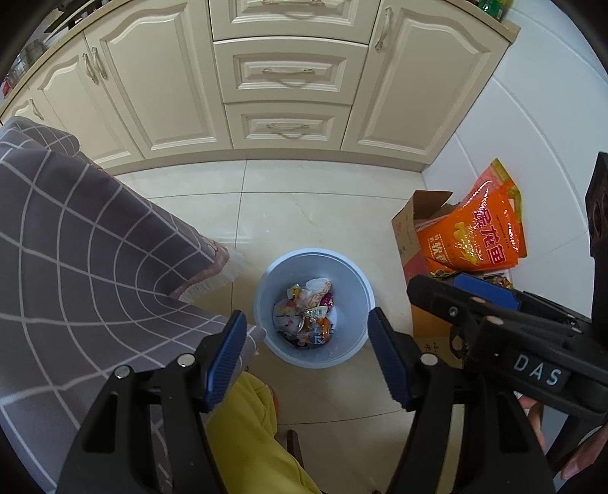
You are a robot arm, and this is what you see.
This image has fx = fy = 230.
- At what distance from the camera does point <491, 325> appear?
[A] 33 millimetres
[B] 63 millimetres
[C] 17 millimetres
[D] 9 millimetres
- [B]
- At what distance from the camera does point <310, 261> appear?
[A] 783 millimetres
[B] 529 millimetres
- [B]
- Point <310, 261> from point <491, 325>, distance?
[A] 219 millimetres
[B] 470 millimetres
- [B]
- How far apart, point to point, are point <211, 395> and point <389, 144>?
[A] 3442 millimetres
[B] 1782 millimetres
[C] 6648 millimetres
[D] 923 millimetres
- [D]
